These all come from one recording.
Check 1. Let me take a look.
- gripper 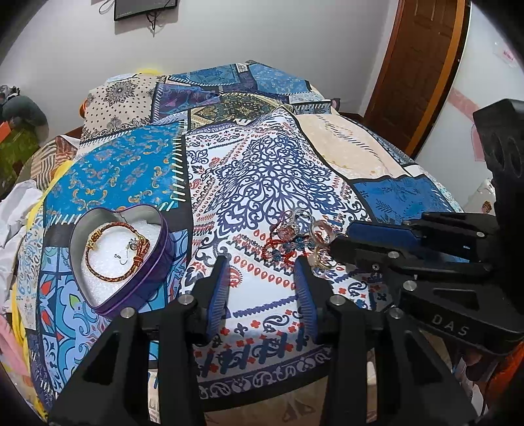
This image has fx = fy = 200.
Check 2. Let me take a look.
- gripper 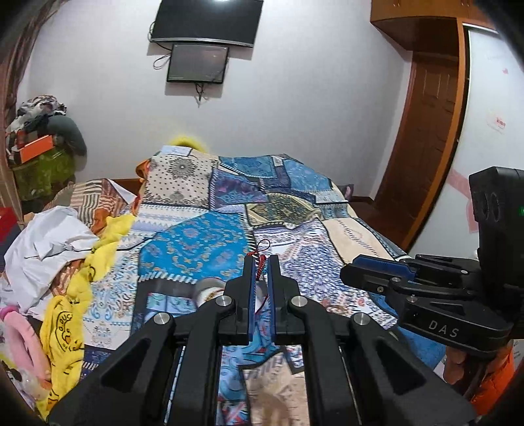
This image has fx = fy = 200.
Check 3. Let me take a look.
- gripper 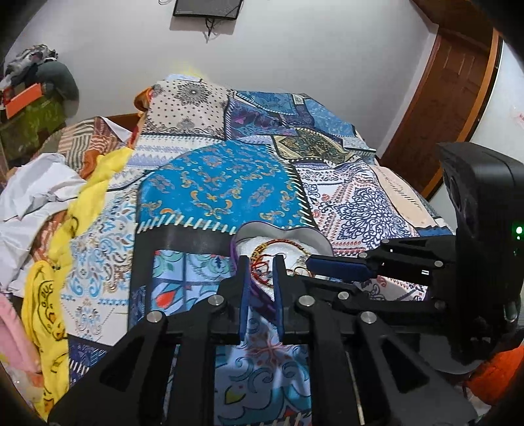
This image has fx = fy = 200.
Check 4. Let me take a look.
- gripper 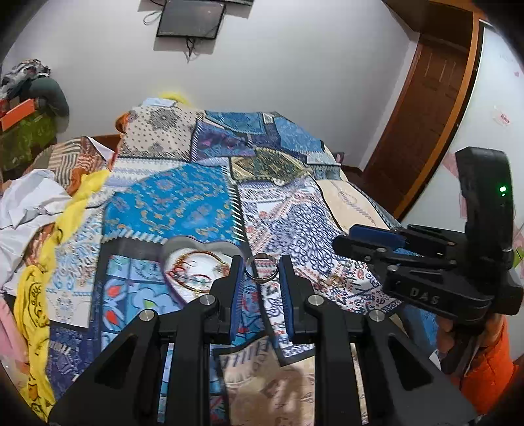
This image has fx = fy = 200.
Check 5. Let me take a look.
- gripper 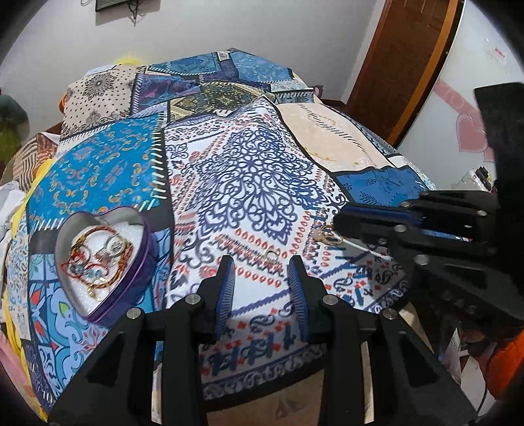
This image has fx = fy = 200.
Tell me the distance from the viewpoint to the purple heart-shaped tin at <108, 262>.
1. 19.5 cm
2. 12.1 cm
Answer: 2. 12.1 cm
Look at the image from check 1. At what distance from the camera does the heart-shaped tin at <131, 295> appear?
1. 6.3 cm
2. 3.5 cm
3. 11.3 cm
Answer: 3. 11.3 cm
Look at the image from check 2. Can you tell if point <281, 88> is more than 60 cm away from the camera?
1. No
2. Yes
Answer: 2. Yes
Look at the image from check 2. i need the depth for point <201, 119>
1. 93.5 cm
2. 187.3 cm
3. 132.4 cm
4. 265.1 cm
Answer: 3. 132.4 cm
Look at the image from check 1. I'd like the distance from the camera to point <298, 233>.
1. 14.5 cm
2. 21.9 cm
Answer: 1. 14.5 cm
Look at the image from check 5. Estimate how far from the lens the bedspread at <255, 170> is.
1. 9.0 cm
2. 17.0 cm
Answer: 2. 17.0 cm
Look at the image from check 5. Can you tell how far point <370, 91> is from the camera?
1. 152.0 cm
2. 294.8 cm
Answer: 1. 152.0 cm
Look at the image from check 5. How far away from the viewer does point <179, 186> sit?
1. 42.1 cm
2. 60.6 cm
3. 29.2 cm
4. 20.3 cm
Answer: 4. 20.3 cm
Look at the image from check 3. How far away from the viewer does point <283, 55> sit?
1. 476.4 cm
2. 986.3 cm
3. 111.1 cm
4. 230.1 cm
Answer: 3. 111.1 cm
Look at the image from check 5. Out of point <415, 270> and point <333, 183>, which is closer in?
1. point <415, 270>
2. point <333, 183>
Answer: 1. point <415, 270>
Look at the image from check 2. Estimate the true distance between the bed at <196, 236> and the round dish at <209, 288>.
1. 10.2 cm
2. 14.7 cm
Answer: 2. 14.7 cm
